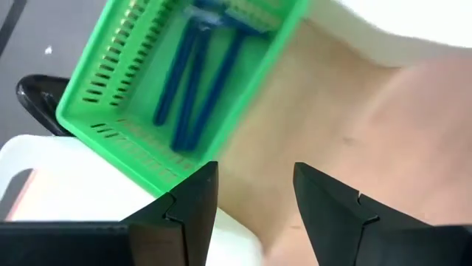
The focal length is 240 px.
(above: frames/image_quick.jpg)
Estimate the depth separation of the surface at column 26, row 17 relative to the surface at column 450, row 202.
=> 42.7 in.
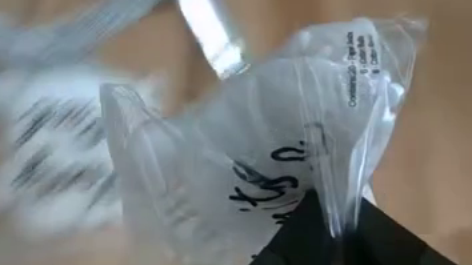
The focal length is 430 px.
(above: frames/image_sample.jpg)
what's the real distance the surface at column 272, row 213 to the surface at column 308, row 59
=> 1.7 in.
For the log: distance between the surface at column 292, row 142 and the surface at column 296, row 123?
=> 0.2 in.
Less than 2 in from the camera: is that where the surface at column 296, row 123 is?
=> Nope.
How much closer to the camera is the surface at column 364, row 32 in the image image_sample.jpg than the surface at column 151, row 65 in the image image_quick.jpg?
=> 3.8 in.
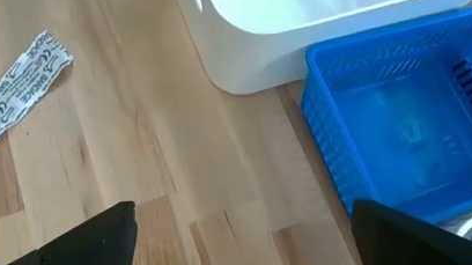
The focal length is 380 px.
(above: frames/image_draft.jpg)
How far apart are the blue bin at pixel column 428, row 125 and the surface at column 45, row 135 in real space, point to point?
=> 10.4 in.
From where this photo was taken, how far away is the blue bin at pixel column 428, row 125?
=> 10.9 in.
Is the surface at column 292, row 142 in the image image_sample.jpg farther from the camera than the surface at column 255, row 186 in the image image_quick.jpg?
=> Nope.
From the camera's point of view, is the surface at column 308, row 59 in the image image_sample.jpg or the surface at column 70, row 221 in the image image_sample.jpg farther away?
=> The surface at column 70, row 221 in the image image_sample.jpg.
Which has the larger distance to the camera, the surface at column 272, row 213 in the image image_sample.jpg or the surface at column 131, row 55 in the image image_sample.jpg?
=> The surface at column 131, row 55 in the image image_sample.jpg.
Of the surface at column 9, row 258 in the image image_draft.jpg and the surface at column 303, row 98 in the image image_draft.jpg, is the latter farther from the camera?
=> Yep.
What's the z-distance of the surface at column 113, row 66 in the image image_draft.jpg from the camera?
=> 10.1 in.
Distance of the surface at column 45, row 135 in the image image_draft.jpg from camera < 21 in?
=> Yep.
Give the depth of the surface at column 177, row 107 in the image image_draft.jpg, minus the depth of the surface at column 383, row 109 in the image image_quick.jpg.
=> 2.9 in.
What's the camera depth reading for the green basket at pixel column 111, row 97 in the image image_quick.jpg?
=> 7.7 in.
